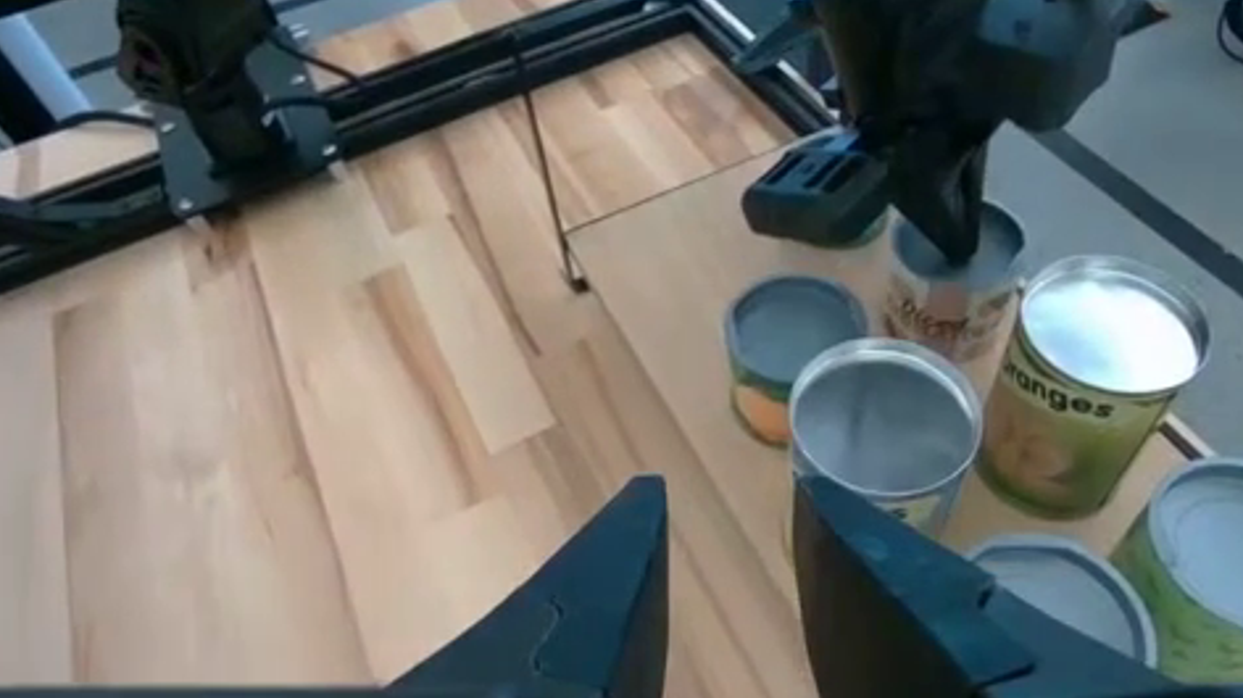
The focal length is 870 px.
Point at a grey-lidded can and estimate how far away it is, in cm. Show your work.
Pixel: (886, 417)
Edge pixels: (796, 383), (969, 460)
Size in pixels = √((969 - 796)² + (460 - 383)²) = 189 px
True size ≈ 6.7 cm
Depth = focal length · true size / size in pixels = 870 · 6.7 / 189 = 30.8 cm
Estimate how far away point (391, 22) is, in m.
0.78
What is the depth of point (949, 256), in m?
0.41
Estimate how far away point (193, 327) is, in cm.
57.1
